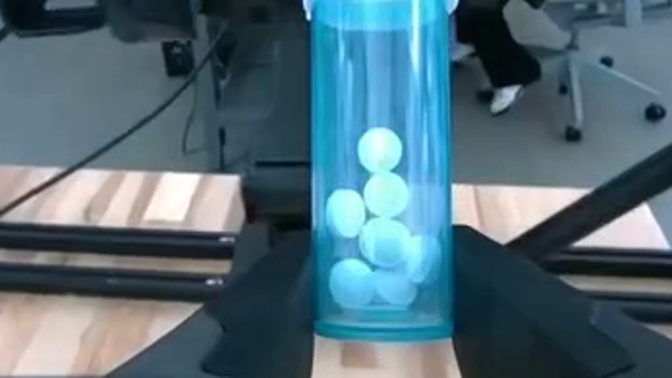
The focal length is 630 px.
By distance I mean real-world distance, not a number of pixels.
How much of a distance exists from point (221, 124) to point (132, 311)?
1.623 m

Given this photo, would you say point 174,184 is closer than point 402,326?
No

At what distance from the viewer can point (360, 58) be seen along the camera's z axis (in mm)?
100

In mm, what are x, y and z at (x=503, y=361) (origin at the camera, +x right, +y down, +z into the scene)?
(21, 22, 81)

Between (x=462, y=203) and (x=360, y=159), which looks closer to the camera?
(x=360, y=159)

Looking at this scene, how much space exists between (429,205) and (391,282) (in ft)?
0.045

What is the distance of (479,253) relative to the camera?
0.094m

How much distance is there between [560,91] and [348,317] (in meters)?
2.665

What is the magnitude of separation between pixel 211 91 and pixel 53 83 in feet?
3.490

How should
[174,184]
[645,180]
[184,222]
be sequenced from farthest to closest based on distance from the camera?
[174,184] > [184,222] > [645,180]

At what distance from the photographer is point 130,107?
250.4 centimetres

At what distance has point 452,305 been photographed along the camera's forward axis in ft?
0.326

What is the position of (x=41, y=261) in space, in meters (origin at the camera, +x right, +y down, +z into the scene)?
(-0.287, 0.070, 0.606)

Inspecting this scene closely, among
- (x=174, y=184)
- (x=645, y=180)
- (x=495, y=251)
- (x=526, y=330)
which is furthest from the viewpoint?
(x=174, y=184)

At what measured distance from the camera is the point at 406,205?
0.327ft

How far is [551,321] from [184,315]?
1.720 ft

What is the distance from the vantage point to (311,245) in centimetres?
10.0

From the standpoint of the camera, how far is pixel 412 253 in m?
0.099

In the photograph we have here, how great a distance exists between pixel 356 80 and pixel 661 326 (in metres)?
0.556

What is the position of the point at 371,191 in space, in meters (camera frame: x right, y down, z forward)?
(0.006, 0.000, 0.100)

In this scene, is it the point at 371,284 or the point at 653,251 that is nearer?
the point at 371,284

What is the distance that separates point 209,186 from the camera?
703 millimetres

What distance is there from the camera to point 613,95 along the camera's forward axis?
2555mm
